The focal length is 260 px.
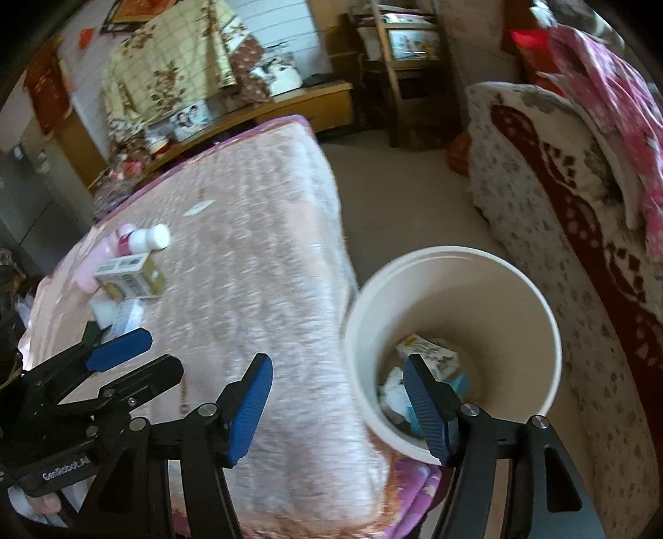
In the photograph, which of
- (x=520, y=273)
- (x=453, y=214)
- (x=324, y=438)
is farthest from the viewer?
(x=453, y=214)

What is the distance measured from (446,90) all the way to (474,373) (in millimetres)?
1480

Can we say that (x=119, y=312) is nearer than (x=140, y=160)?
Yes

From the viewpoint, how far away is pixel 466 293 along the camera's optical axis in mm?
381

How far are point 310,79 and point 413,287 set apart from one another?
1.660 meters

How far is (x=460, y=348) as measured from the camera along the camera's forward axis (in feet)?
1.553

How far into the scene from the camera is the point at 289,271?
254mm

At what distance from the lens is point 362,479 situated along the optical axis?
0.448ft

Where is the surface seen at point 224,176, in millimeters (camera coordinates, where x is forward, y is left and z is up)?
(457, 228, 244)

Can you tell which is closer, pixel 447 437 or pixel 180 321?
pixel 447 437

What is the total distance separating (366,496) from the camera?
130 mm

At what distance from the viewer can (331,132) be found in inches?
59.40

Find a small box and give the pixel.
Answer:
(427,355)

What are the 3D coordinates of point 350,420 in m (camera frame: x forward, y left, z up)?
(0.160, -0.011, -0.086)

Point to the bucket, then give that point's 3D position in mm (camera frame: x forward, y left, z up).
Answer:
(451,265), at (351, -175, 42)

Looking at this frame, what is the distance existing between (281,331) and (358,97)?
69.24 inches

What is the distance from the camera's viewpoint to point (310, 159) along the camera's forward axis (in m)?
0.441

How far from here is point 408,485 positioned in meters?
0.245

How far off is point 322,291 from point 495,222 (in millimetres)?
792
